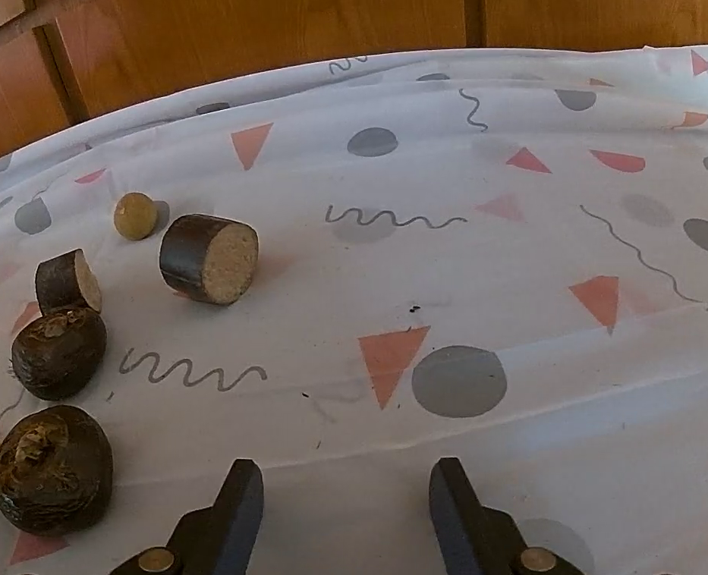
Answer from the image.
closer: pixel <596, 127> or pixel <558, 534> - Pixel <558, 534>.
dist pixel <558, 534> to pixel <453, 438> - 4 cm.
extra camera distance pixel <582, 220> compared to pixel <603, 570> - 11 cm.
